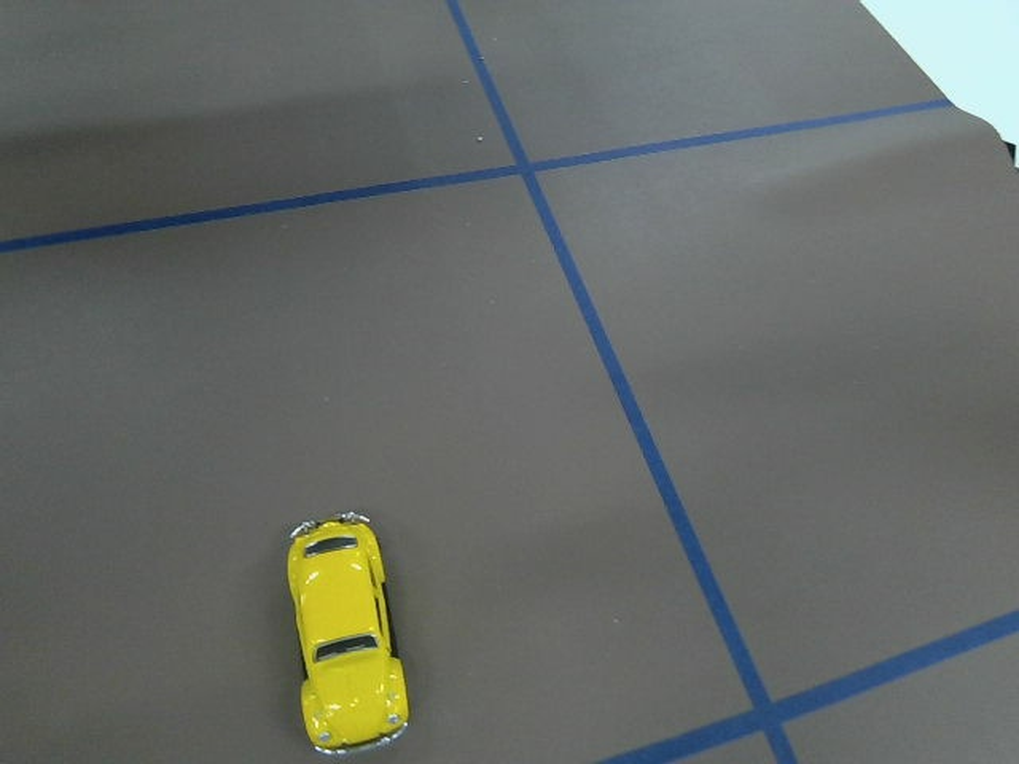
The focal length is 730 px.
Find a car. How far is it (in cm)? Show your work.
Location: (355, 707)
Endpoints: (300, 641), (390, 626)
Span in the image = √((390 − 300)² + (641 − 626)²) = 91 px
Physical span ≈ 4.2 cm
Depth = focal length × physical span / span in the image = 730 × 4.2 / 91 = 33.7 cm
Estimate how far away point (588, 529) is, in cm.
41.3
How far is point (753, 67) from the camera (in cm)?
65.5
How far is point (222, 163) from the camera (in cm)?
54.2
